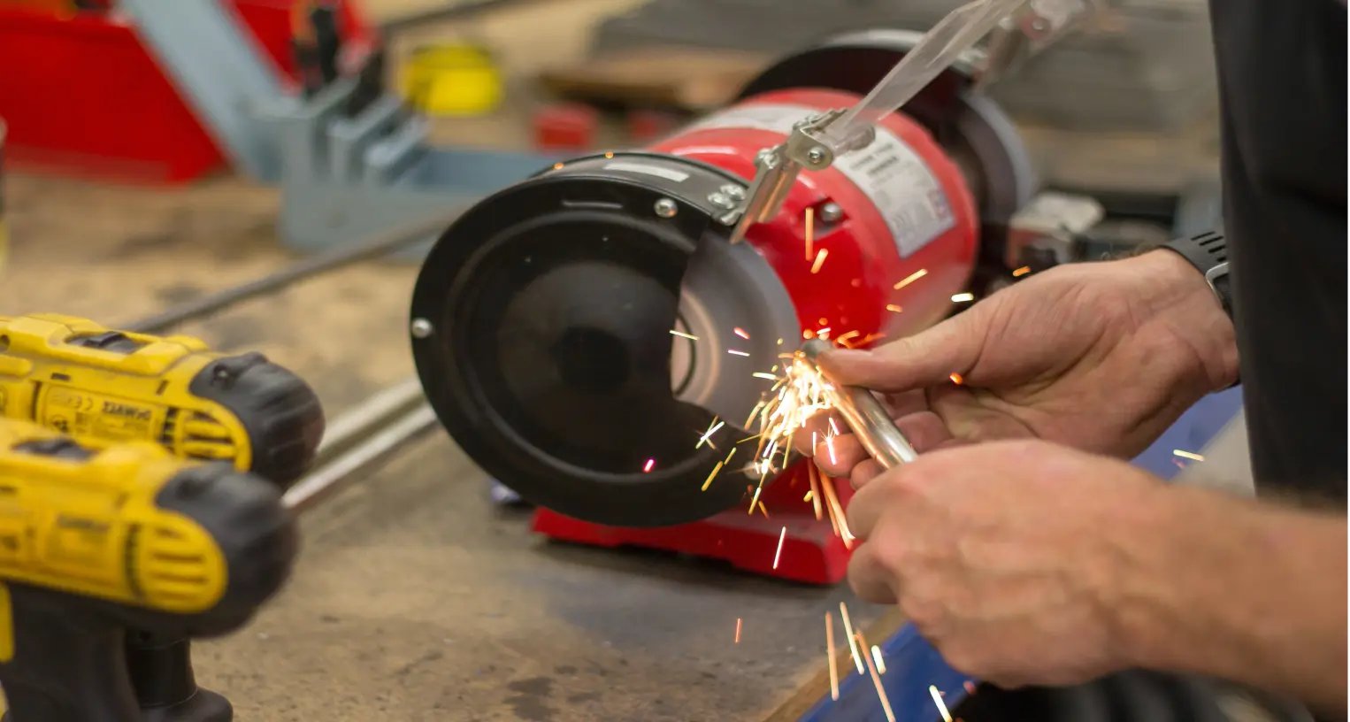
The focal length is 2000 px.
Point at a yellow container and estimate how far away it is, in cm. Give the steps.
Pixel: (452, 80)
Endpoints: (402, 74), (501, 85)
Size in the image = √((501 − 402)² + (85 − 74)²) = 100 px
Real size ≈ 9.5 cm
Depth = focal length × real size ÷ size in the image = 2000 × 9.5 ÷ 100 = 190.0 cm
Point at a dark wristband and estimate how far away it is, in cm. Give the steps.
Pixel: (1208, 264)
Endpoints: (1195, 235), (1241, 382)
Size in the image = √((1241 − 1195)² + (382 − 235)²) = 154 px
Real size ≈ 6.8 cm
Depth = focal length × real size ÷ size in the image = 2000 × 6.8 ÷ 154 = 88.3 cm
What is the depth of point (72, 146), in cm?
160.0
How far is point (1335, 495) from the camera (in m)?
0.724
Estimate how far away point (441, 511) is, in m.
1.026
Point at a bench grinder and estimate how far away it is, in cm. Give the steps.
Pixel: (703, 312)
Endpoints: (466, 447), (1000, 112)
Size in the image = √((1000 − 466)² + (447 − 112)²) = 630 px
Real size ≈ 27.8 cm
Depth = focal length × real size ÷ size in the image = 2000 × 27.8 ÷ 630 = 88.3 cm
